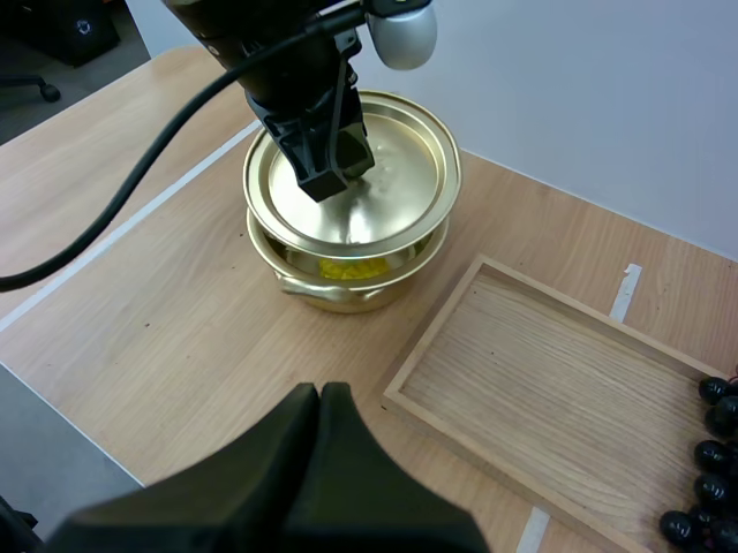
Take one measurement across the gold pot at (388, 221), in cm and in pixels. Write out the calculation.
True span: about 16.8 cm
Edge pixels: (254, 244), (459, 165)
Span in pixels = sqrt((459 - 254)^2 + (244 - 165)^2) = 220 px
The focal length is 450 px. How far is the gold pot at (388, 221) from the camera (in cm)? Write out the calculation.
Distance = focal length * true span / span in pixels = 450 * 16.8 / 220 = 34.4 cm
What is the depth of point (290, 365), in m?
0.364
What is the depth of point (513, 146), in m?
0.480
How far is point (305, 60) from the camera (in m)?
0.214
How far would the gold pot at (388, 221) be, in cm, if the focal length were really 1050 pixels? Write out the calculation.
Distance = focal length * true span / span in pixels = 1050 * 16.8 / 220 = 80.2 cm
